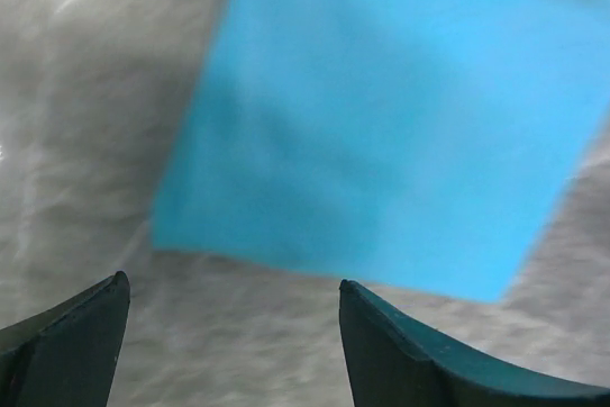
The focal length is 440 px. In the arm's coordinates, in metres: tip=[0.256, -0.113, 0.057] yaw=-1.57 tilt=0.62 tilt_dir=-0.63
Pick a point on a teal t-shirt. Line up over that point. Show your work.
Teal t-shirt: pixel (387, 132)
Spot straight below the gripper: (195, 237)
Gap right in the image ≈ 0.084 m
Gap up in the image ≈ 0.043 m
Image right, in the arm's axes = (cos(yaw), sin(yaw)) = (cos(-1.57), sin(-1.57)) = (0.001, -1.000)
Image up, in the arm's axes = (-sin(yaw), cos(yaw)) = (1.000, 0.001)
Move = gap right × image right + gap up × image up = 0.084 × (0.001, -1.000) + 0.043 × (1.000, 0.001) = (0.043, -0.084) m
Target = tip + move = (0.256, -0.113) + (0.043, -0.084) = (0.299, -0.197) m
Length of the move = √(0.043² + (-0.084)²) = 0.094 m
Already lined up (within 0.02 m)? 0.094 ≥ 0.02, so no
